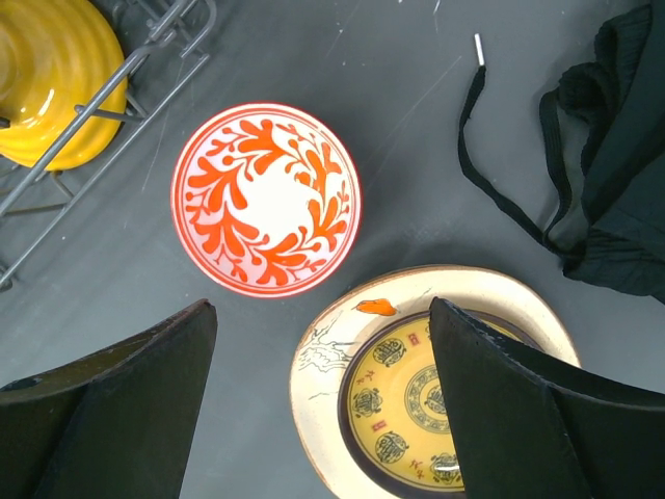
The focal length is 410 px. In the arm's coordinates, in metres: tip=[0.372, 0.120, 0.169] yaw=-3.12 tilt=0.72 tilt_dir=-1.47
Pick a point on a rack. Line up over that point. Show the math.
Rack: at (167, 28)
Going straight down, the gripper lands at: (335, 262)
Error right in the image ≈ -0.082 m
Error up in the image ≈ 0.120 m
Image right, in the arm's axes = (cos(yaw), sin(yaw)) = (cos(-3.12), sin(-3.12)) = (-1.000, -0.022)
Image up, in the arm's axes = (-sin(yaw), cos(yaw)) = (0.022, -1.000)
Move = error right × image right + error up × image up = -0.082 × (-1.000, -0.022) + 0.120 × (0.022, -1.000) = (0.085, -0.118) m
Target = tip + move = (0.372, 0.120) + (0.085, -0.118) = (0.457, 0.002) m
Distance to move = √(0.085² + (-0.118)²) = 0.145 m
Already lined up (within 0.02 m)? 0.145 ≥ 0.02, so no
